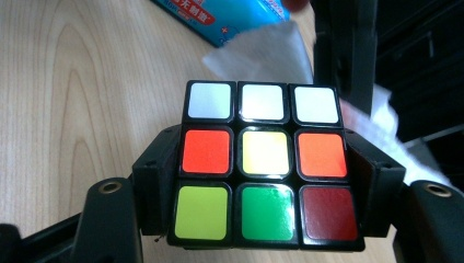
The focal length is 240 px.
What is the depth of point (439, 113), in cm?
146.6
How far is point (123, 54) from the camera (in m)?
0.18
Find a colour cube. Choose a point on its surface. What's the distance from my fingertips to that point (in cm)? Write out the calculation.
Where the fingertips would meet: at (250, 145), depth ≈ 11.2 cm
Colour cube: at (263, 164), depth ≈ 6.9 cm
Forward = object depth − fingertip depth = 6.9 − 11.2 = -4.3 cm
Right of the fingertips ≈ 0.0 cm
Down from the fingertips ≈ 0.3 cm
Distance = √(forward² + right² + down²) = √((-4.3)² + 0.0² + 0.3²) = 4.3 cm
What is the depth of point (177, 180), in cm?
6.8
